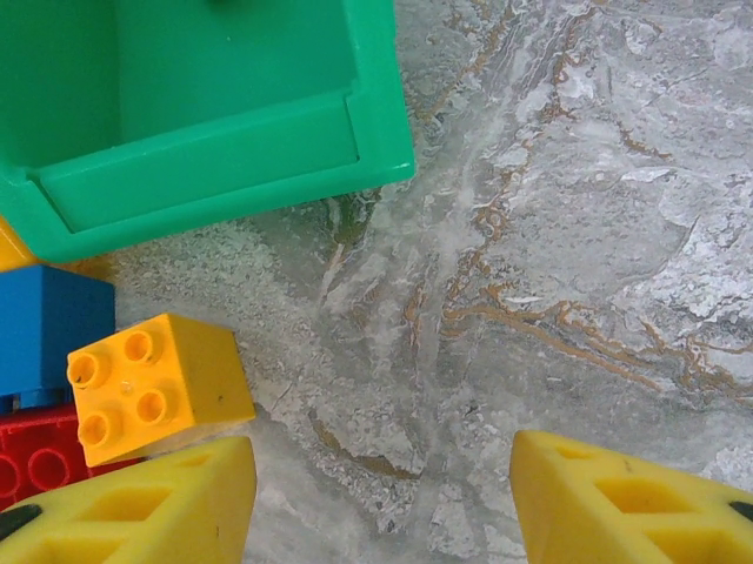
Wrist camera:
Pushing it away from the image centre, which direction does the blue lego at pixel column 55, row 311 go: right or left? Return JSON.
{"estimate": "left"}
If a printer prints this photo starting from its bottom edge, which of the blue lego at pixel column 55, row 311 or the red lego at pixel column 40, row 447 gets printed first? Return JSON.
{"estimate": "the red lego"}
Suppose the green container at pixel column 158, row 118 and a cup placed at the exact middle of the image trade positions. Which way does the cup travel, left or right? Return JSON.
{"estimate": "left"}
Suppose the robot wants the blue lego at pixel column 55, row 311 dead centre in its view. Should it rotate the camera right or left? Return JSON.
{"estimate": "left"}
